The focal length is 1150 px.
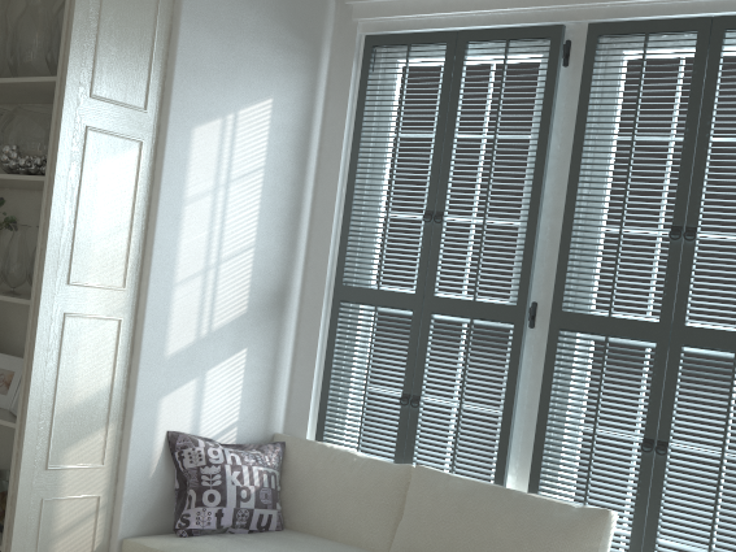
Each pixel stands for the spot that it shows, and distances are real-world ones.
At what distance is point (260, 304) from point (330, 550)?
99 centimetres

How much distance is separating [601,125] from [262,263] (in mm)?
1362

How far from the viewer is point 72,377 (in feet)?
12.4

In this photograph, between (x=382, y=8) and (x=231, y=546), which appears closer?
(x=231, y=546)

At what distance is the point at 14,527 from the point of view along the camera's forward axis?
3.65 metres

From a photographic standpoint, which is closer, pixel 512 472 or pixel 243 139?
pixel 512 472

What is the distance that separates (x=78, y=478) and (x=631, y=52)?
7.64 ft

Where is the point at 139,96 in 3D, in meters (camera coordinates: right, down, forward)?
(-0.77, -0.60, 3.91)

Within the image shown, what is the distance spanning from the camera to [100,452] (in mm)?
3897

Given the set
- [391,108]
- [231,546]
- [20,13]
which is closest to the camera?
[231,546]

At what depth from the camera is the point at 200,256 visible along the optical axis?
13.6 ft

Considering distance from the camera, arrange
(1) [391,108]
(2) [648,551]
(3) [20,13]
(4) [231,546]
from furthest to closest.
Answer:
1. (1) [391,108]
2. (3) [20,13]
3. (4) [231,546]
4. (2) [648,551]

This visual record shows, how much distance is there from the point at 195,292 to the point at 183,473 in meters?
0.64

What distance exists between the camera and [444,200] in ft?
13.7

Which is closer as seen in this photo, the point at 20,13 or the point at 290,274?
the point at 20,13

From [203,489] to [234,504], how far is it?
13 cm

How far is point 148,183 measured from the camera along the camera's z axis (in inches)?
156

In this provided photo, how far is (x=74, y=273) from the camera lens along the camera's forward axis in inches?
148

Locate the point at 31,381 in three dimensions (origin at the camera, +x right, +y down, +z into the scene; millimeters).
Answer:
(-1069, 335, 3656)

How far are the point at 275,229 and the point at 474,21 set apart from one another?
3.50ft

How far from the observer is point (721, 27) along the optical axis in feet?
11.8

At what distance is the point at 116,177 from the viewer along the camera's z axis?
12.7ft

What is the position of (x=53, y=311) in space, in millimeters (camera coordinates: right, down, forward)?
(-1008, 114, 3701)
